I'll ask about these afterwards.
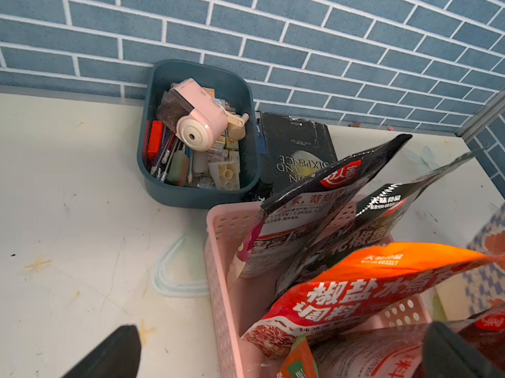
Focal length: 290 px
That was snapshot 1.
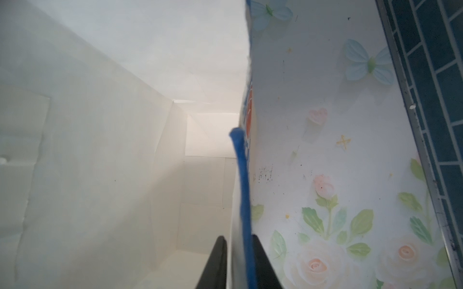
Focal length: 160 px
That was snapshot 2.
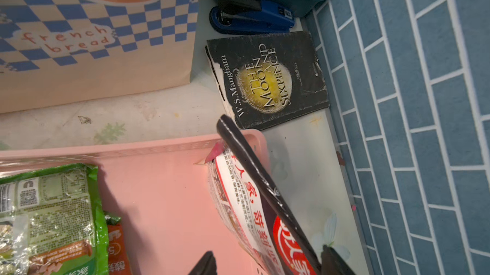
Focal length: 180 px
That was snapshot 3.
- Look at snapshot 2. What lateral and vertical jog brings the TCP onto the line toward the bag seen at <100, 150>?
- Move the gripper 14.9 cm left and 0.7 cm up.
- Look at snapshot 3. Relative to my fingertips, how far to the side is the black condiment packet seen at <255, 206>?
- 0.6 cm left, roughly.
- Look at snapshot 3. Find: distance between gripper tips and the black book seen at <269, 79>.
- Approximately 30.6 cm.
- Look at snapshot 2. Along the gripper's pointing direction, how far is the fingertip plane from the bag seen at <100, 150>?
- Around 9.7 cm to go.
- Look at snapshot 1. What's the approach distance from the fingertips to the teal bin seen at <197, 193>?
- 26.7 cm from the fingertips.
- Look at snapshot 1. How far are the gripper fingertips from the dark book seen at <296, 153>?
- Something like 44.1 cm.
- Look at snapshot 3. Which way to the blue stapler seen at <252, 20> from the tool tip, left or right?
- That's left.
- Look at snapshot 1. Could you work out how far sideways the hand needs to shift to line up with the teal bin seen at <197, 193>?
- That's 10.9 cm left.
